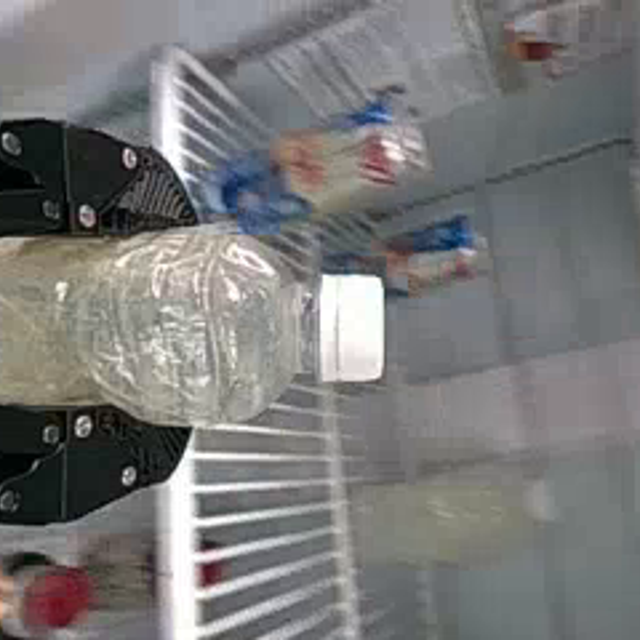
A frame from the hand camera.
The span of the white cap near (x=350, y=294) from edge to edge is 1.7 cm.
